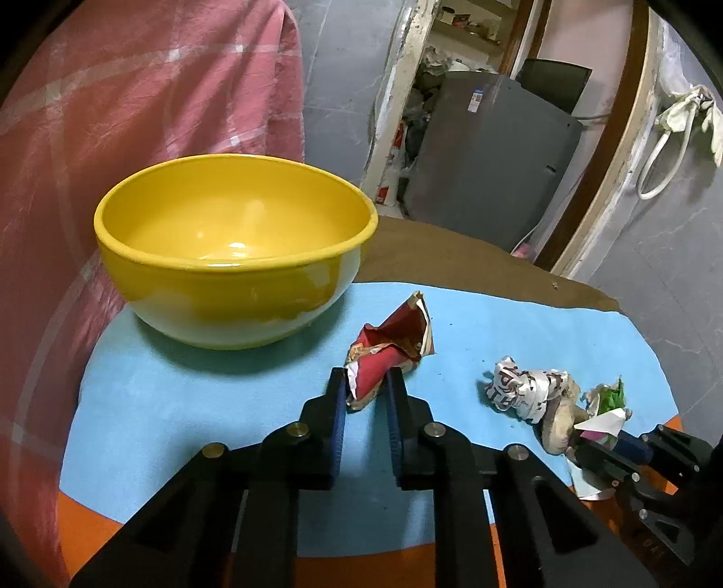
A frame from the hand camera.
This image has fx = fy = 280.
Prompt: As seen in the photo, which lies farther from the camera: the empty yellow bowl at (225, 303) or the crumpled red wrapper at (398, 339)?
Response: the crumpled red wrapper

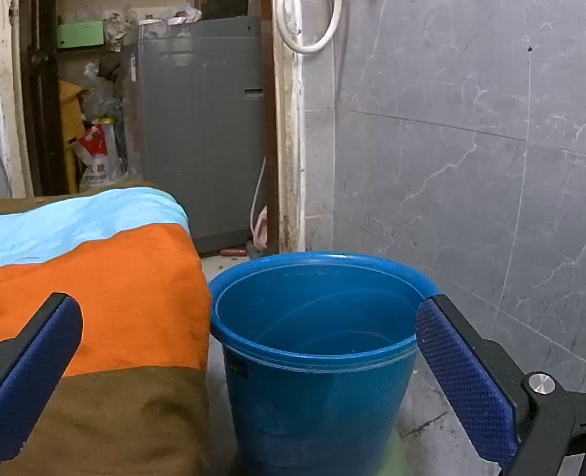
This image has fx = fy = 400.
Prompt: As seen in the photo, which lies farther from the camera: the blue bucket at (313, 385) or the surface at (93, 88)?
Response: the surface at (93, 88)

